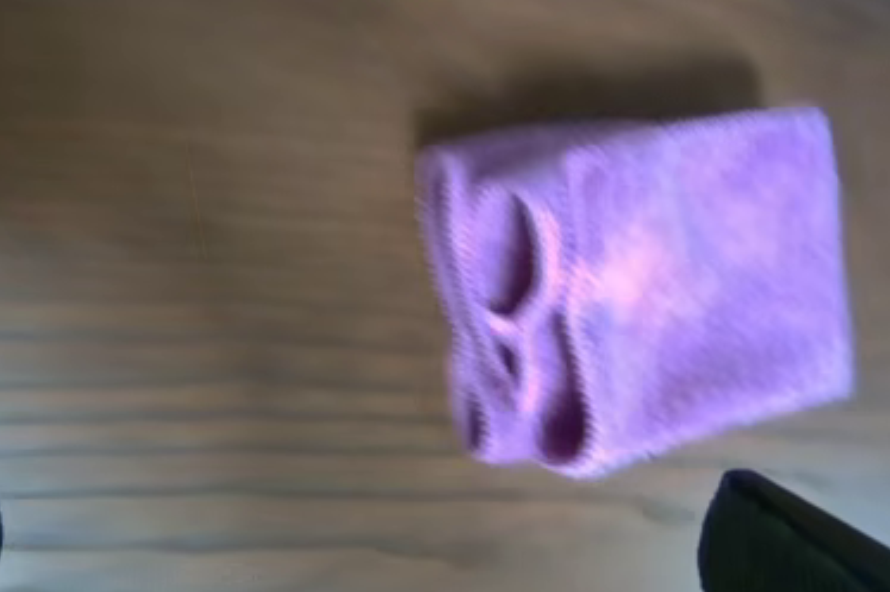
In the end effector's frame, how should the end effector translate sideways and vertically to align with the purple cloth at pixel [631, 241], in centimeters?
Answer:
right 8.6 cm, down 3.1 cm
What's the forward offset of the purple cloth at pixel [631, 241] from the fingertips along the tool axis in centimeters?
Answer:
around 13.3 cm
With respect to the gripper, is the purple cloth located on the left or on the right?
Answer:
right
